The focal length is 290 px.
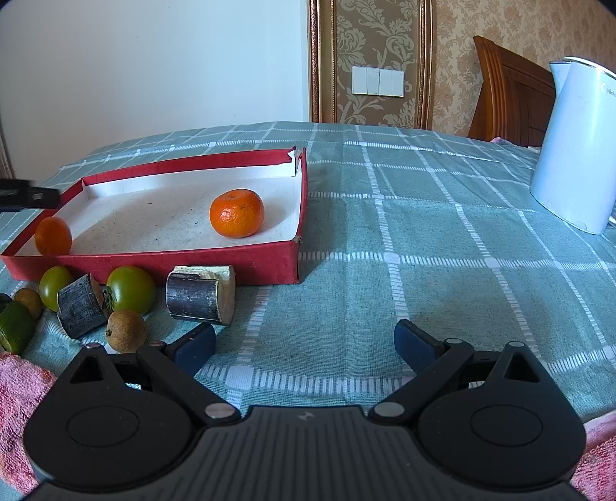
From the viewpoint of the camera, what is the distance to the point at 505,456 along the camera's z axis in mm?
35

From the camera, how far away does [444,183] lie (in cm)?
33.1

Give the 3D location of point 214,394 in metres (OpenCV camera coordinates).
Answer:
(-0.022, 0.033, 0.062)

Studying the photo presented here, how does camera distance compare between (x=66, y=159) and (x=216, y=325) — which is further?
(x=66, y=159)

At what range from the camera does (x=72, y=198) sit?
0.29m

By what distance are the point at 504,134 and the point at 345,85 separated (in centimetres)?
61.5

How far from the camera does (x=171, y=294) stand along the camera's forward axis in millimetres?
148

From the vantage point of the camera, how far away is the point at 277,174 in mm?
327

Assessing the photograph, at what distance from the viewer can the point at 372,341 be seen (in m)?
0.15

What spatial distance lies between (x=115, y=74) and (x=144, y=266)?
0.91 metres

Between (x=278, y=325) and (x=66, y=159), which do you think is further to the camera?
(x=66, y=159)

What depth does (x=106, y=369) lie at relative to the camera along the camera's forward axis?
0.07 m

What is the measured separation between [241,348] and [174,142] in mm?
551

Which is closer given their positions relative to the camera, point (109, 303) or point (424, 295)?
point (109, 303)

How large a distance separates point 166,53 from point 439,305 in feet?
3.16

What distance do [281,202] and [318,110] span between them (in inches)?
24.55

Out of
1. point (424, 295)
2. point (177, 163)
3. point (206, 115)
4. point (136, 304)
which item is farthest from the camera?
point (206, 115)

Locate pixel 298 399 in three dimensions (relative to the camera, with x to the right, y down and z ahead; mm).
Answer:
(-4, 69, 128)

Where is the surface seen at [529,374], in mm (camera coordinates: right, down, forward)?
(68, 36, 62)

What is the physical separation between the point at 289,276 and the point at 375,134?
1.460 ft

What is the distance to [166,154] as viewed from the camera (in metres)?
0.47

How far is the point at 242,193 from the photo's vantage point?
22.7 cm

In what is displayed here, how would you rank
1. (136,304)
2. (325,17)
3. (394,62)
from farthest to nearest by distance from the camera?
(394,62) → (325,17) → (136,304)
